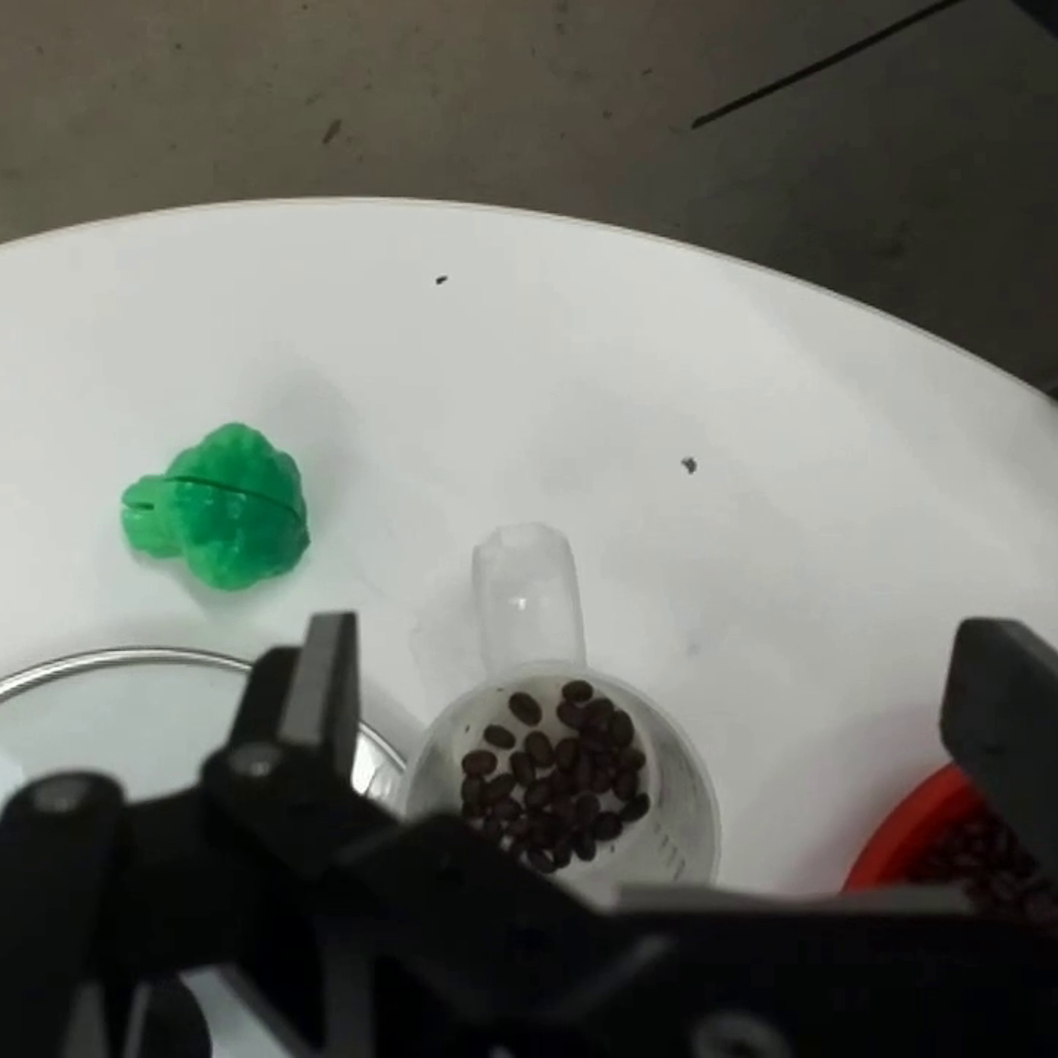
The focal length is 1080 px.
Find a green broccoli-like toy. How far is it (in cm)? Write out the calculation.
Position in the image: (235, 509)
Endpoints: (179, 454), (262, 580)
Apparent size = √((262 − 179)² + (580 − 454)²) = 151 px
Real size ≈ 4.8 cm
Depth = focal length × real size ÷ apparent size = 1080 × 4.8 ÷ 151 = 34.3 cm
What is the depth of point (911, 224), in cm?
102.6
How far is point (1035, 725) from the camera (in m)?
0.139
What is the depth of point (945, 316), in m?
1.016
